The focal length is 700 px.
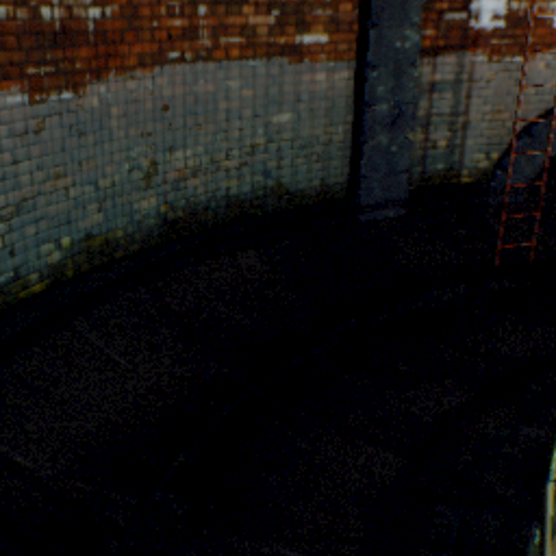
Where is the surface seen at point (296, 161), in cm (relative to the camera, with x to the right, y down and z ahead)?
(14, -121, 727)

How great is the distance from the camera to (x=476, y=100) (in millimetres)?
8262

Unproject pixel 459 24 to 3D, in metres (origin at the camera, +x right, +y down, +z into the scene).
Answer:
(1.89, -2.74, 7.84)

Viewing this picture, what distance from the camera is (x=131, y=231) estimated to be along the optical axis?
19.2 ft

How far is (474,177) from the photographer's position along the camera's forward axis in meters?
8.61

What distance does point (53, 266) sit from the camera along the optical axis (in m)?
5.10

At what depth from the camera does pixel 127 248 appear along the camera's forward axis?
19.2 feet

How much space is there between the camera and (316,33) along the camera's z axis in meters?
6.95

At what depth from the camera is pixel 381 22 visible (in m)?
7.14

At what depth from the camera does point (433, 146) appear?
27.0ft

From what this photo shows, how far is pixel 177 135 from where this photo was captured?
6.04 m

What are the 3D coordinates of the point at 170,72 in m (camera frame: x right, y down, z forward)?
(-0.94, -1.74, 5.81)
